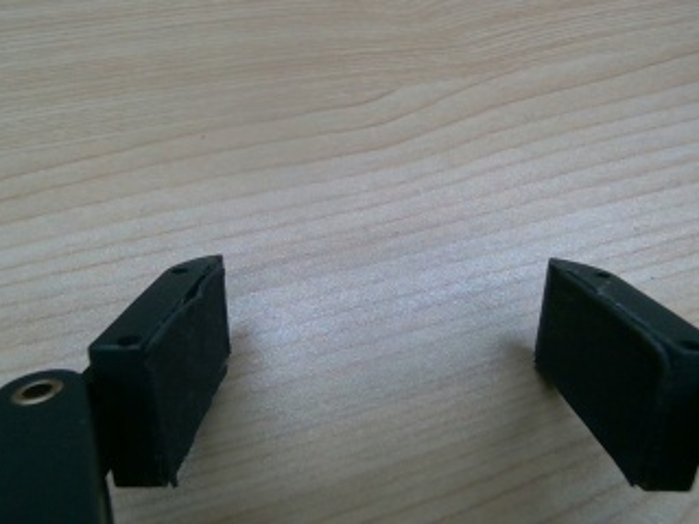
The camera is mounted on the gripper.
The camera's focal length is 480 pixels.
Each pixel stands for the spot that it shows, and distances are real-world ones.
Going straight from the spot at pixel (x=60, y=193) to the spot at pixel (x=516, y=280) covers 12.2 cm.
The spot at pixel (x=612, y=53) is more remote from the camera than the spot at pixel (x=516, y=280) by 4.3 cm.
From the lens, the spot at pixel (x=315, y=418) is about 10.0 cm away.
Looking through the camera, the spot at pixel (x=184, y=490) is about 9.3 cm away.
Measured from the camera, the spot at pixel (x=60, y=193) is 12.6 cm away.
